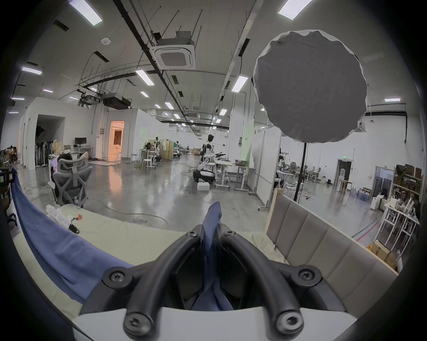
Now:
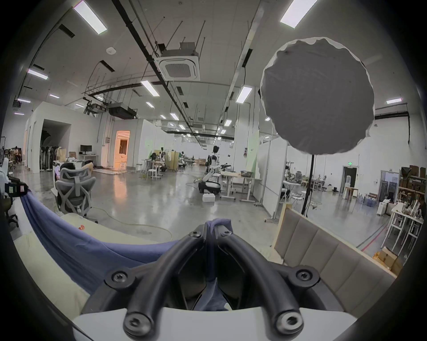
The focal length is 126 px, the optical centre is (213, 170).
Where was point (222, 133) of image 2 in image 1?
[217, 122]
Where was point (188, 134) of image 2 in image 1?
[183, 124]
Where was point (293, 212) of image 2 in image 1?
[284, 197]
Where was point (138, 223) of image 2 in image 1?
[134, 213]
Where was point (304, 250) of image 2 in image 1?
[295, 235]
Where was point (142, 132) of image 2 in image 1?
[137, 122]
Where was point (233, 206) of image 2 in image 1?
[227, 194]
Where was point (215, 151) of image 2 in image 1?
[209, 140]
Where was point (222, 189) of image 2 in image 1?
[216, 178]
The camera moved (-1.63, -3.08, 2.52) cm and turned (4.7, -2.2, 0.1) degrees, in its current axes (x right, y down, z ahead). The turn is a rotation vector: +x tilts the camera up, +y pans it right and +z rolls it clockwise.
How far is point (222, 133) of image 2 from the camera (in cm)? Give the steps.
Same point in image 1: (217, 122)
Lens distortion: small
Without the rotation = (217, 122) rotated by (-4.7, 2.2, -0.1) degrees = (222, 133)
Disparity in x = 222 - 222 = 0 px, too small to triangulate
Estimated depth ≈ 698.8 cm
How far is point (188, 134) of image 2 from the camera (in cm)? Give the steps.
Same point in image 1: (183, 124)
Lens distortion: small
Without the rotation = (183, 124) rotated by (-4.7, 2.2, -0.1) degrees = (189, 136)
Disparity in y = 136 - 134 = 2 px, too small to triangulate
Estimated depth ≈ 709.7 cm
